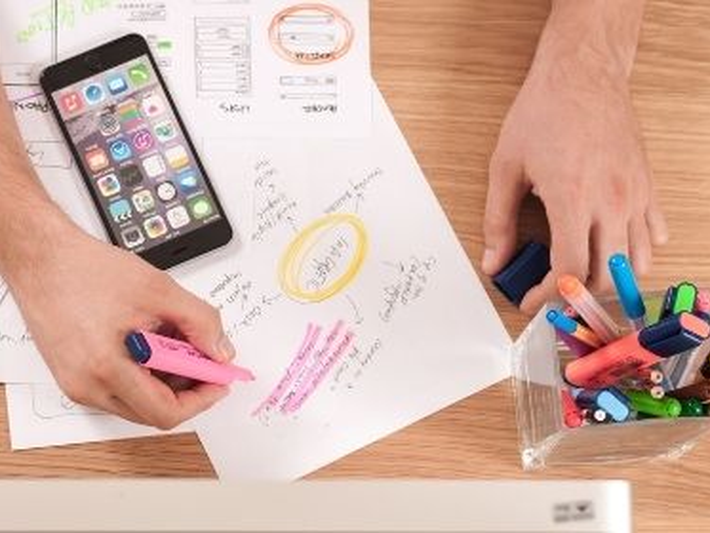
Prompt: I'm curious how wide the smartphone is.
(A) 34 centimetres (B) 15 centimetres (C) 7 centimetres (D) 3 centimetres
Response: (C) 7 centimetres

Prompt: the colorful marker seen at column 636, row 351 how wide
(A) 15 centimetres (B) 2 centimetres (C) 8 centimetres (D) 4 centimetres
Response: (B) 2 centimetres

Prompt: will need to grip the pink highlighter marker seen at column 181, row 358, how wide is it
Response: 2 centimetres.

